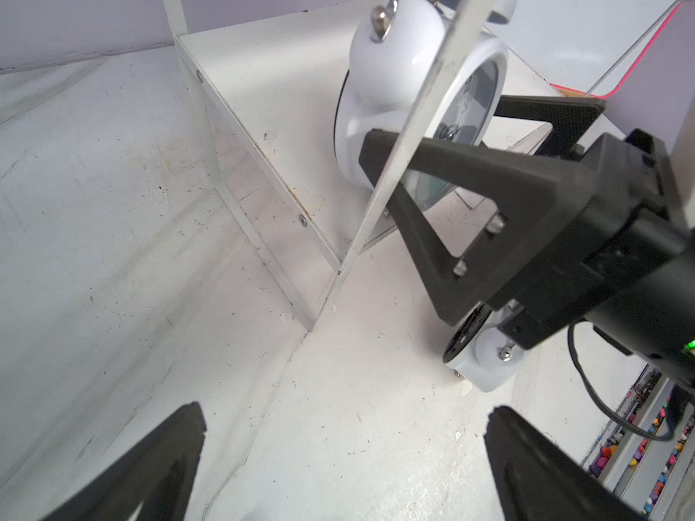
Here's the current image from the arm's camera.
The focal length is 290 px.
Q1. From pixel (38, 440), how far is pixel (25, 90)? Measure in cm.
A1. 37.5

Q2. Does pixel (25, 90) lie farther from the camera than pixel (38, 440)?
A2. yes

Q3. does pixel (56, 132) sit further than 80 centimetres away from the lens
A3. no

Q4. Estimate the distance that separates pixel (58, 392) and pixel (431, 502). Measure in cm.
A4. 33.6

